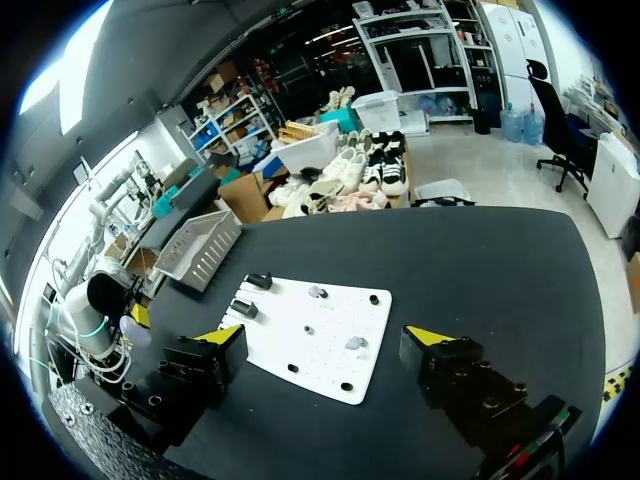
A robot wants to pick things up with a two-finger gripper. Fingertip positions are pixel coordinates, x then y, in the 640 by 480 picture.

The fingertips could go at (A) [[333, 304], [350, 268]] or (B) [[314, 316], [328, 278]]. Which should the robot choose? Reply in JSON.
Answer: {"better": "B", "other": "misses"}

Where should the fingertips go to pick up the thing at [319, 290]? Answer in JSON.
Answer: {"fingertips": [[319, 308], [321, 286]]}

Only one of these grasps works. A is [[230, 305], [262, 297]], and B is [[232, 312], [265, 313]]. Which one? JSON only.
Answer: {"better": "B", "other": "slips"}

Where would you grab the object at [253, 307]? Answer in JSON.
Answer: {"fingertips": [[241, 325], [255, 298]]}

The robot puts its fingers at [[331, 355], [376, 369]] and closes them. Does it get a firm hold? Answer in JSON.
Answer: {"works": false, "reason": "slips"}

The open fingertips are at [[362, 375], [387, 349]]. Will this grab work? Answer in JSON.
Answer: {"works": false, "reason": "misses"}

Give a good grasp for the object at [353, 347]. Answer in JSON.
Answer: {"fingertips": [[345, 359], [370, 335]]}

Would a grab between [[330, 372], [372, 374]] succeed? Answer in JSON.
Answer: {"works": false, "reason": "misses"}

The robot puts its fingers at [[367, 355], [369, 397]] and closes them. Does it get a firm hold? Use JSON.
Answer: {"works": false, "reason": "misses"}

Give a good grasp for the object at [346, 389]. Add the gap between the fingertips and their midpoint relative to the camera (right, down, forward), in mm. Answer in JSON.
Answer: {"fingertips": [[347, 399], [348, 374]], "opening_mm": 32, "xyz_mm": [28, 161, 211]}

